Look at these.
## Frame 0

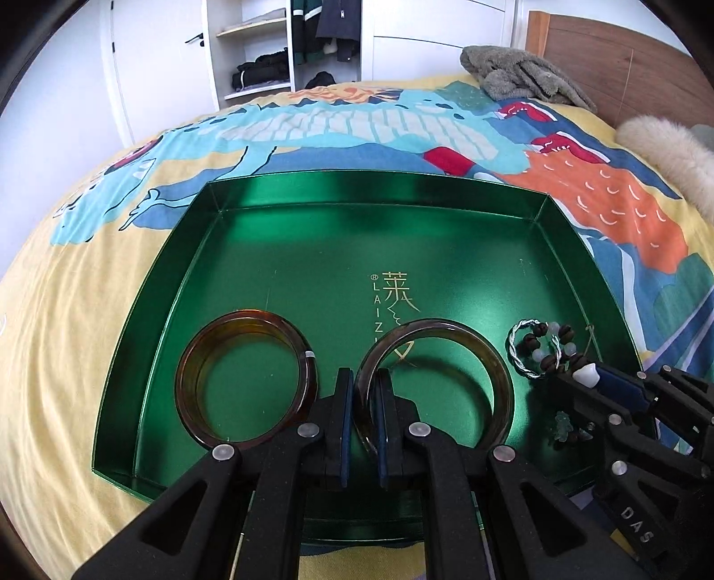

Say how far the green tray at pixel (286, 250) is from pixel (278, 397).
That's roughly 10.2 cm.
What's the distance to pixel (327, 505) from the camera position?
9.3 cm.
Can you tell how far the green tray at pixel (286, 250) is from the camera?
It's roughly 18.1 cm from the lens.
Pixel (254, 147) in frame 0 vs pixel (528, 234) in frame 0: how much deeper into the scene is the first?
Around 10.2 cm deeper.
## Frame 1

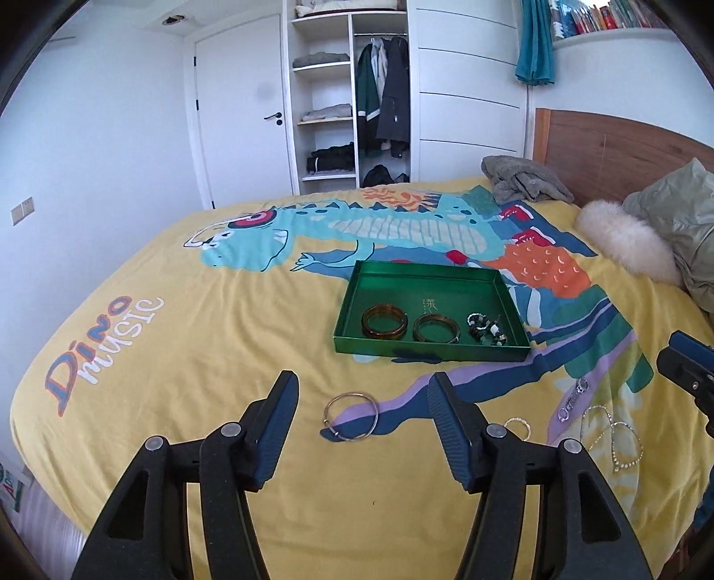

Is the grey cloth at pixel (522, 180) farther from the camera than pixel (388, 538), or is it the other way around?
The grey cloth at pixel (522, 180) lies farther out.
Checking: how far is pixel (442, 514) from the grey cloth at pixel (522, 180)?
94.6 cm
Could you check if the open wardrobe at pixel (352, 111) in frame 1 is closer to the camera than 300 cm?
yes
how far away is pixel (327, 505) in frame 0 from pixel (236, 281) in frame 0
The distance is about 14.1 cm.
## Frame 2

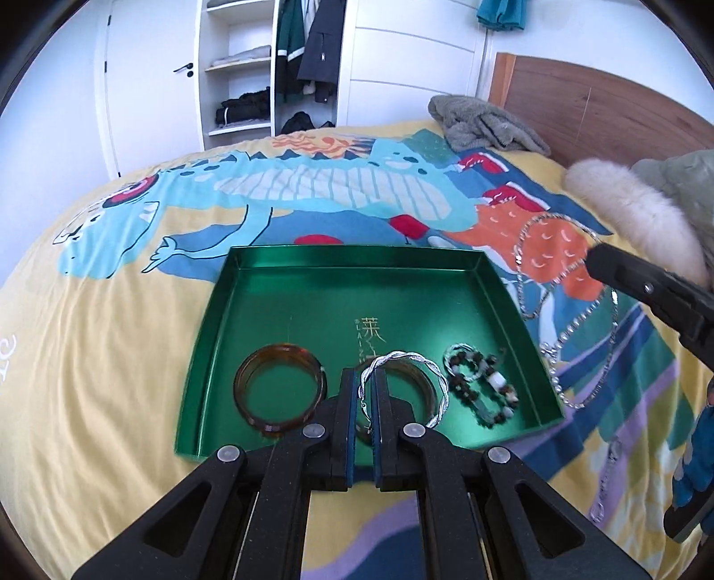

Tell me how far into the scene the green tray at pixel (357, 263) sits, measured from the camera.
Looks like 30.8 cm.
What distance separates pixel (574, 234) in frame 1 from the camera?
About 53.5 cm from the camera.
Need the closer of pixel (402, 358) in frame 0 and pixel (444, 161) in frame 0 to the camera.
Pretty sure it's pixel (402, 358) in frame 0.
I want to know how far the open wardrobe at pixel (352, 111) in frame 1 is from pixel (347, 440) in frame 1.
About 171.8 cm, straight-line.
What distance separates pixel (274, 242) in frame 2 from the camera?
Around 33.1 cm.
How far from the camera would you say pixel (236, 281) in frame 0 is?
Roughly 16.5 cm.
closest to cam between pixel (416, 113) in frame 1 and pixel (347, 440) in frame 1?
That's pixel (347, 440) in frame 1.
